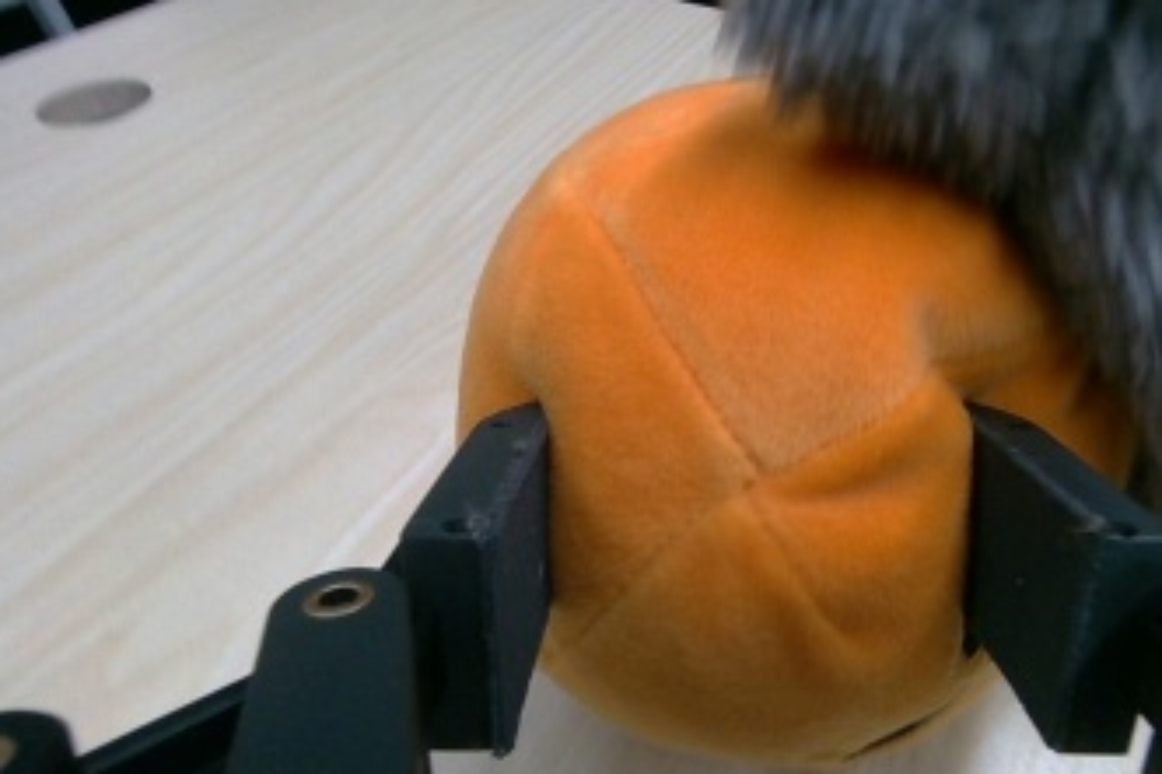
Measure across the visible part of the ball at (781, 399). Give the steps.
Actual span ≈ 7.3 cm
Edges: (572, 691), (932, 190)
Apparent span = √((932 - 572)² + (691 - 190)²) = 617 px
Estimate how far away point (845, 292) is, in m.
0.082
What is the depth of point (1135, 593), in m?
0.068
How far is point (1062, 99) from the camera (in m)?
0.088
